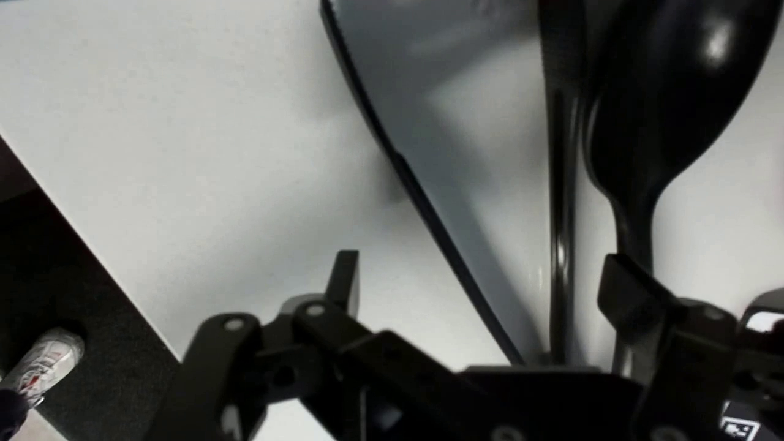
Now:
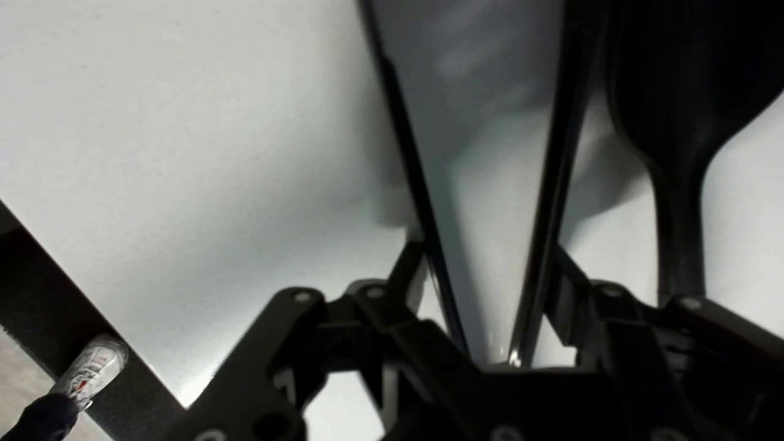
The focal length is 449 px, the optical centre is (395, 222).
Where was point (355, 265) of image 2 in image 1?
[378, 274]
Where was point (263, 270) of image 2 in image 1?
[296, 277]
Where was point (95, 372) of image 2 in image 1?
[48, 367]
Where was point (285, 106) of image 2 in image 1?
[329, 135]
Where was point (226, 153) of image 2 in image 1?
[273, 174]
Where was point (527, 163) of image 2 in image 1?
[531, 189]
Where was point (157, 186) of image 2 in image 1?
[207, 202]
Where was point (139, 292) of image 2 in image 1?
[181, 296]
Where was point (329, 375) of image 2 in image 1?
moved
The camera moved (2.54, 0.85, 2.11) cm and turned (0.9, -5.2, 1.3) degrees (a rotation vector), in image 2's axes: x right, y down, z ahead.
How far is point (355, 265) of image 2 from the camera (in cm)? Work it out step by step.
Same point in image 1: (378, 274)
Lens distortion: small
With the camera's turn undone = (378, 274) rotated by (-0.9, 5.2, -1.3) degrees = (420, 281)
Shift in x = 420 - 355 = 65 px
Pixels from centre = 420 - 395 = 25 px
Depth = (focal length * move right - pixels from centre * move ahead) / shift = (449 * 2.54 - 25 * 2.11) / 65 = (1140.46 - 52.75) / 65 = 1087.71 / 65 = 16.7 cm
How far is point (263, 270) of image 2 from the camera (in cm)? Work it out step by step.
Same point in image 1: (296, 277)
Lens distortion: small
With the camera's turn undone = (296, 277) rotated by (-0.9, 5.2, -1.3) degrees = (339, 285)
Shift in x = 339 - 263 = 76 px
Pixels from centre = 339 - 395 = -56 px
Depth = (focal length * move right - pixels from centre * move ahead) / shift = (449 * 2.54 - (-56) * 2.11) / 76 = (1140.46 - (-118.16)) / 76 = 1258.62 / 76 = 16.6 cm
